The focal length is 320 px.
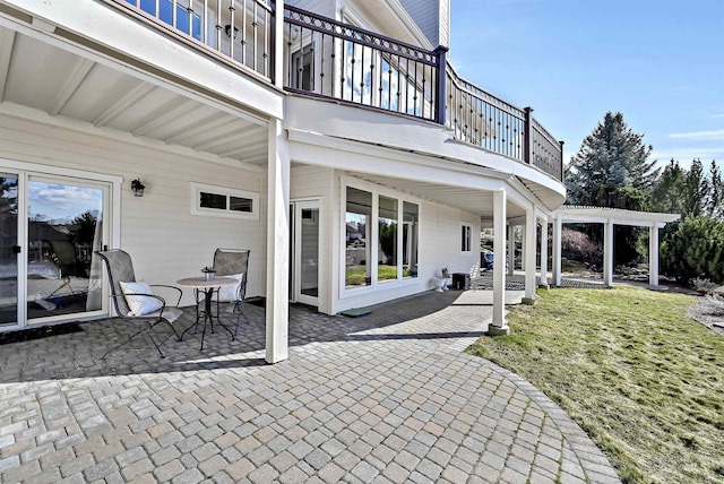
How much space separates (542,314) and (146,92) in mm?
7779

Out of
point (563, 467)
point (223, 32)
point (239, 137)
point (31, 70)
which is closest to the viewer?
point (563, 467)

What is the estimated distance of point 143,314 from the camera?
387cm

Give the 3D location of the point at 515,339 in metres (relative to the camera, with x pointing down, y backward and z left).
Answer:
(1.52, -4.95, -2.38)

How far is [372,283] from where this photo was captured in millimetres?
7117

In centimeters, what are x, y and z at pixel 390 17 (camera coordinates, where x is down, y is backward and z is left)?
(-529, -750, -68)

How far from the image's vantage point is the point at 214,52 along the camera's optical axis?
2957 mm

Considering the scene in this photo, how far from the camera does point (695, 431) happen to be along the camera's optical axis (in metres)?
2.74

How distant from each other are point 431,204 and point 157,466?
8.77 metres

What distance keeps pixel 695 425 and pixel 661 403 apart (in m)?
0.37

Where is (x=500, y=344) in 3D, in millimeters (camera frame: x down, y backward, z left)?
(1514, -4711, -2049)

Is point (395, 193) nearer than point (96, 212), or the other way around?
point (96, 212)

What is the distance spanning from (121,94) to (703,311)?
1238 cm

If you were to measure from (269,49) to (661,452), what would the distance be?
519 centimetres

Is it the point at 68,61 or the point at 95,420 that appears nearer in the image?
the point at 95,420

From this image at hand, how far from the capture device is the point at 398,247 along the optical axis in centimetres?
804

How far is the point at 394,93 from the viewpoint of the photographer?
8164mm

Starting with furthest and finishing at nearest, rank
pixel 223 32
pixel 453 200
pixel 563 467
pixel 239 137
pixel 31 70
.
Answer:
pixel 453 200 → pixel 223 32 → pixel 239 137 → pixel 31 70 → pixel 563 467

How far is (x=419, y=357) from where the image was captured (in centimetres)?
405

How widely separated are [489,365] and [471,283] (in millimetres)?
8066

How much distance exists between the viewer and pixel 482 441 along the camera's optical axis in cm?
240

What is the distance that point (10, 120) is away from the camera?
4230 millimetres

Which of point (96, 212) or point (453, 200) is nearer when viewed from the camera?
point (96, 212)
